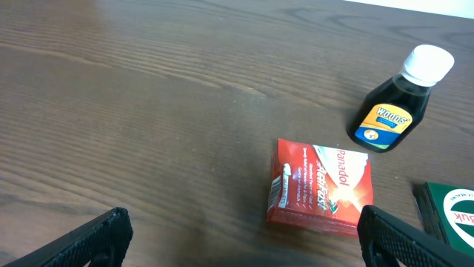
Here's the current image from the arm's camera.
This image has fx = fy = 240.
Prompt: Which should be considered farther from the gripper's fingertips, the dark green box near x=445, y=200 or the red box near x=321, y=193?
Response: dark green box

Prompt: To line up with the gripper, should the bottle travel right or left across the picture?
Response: left

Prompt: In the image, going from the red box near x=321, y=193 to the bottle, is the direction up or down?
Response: up

